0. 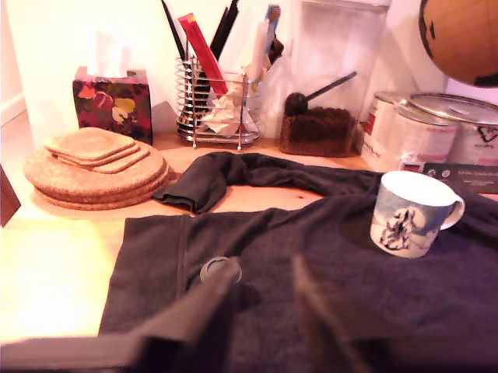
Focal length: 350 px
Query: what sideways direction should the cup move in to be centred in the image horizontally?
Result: left
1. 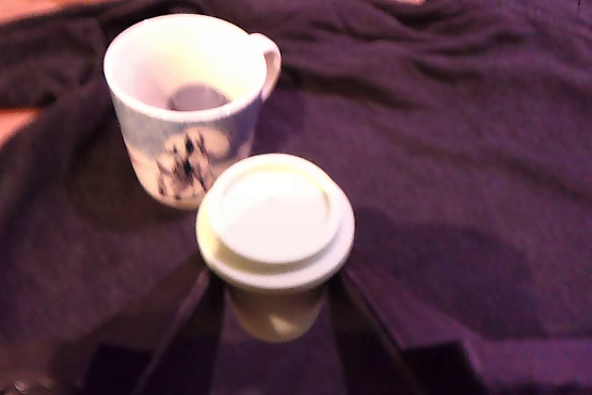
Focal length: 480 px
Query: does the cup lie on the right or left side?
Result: left
